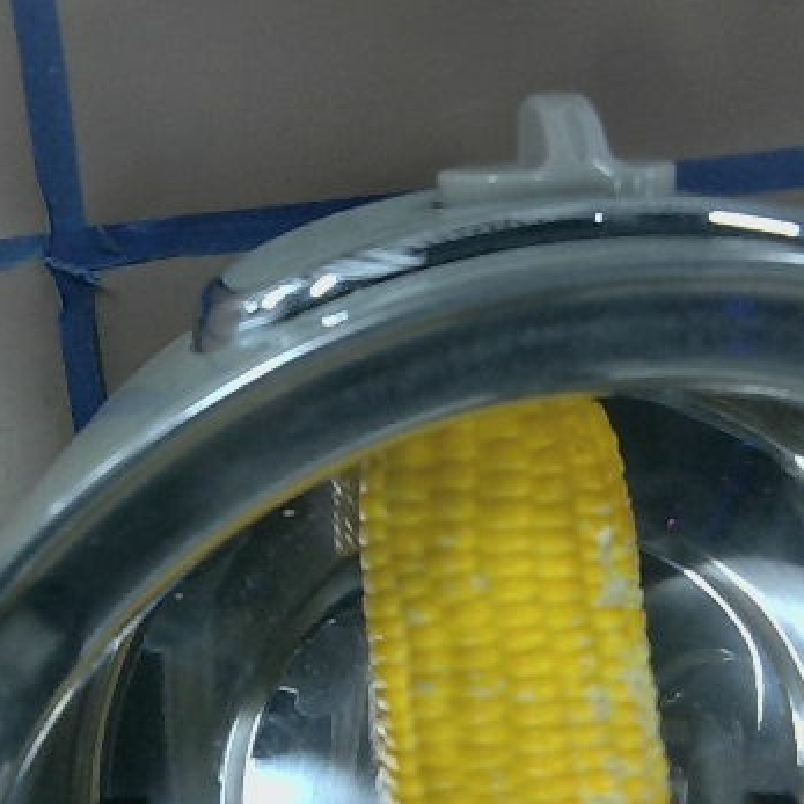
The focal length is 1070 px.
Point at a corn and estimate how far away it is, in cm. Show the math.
Pixel: (517, 714)
Endpoints: (378, 728), (654, 692)
Apparent size = sqrt((654 - 378)**2 + (728 - 692)**2) = 278 px
Real size ~ 5.0 cm
Depth = focal length * real size / apparent size = 1070 * 5.0 / 278 = 19.2 cm
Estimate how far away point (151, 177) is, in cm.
25.2
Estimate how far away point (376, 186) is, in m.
0.255
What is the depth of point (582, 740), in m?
0.192
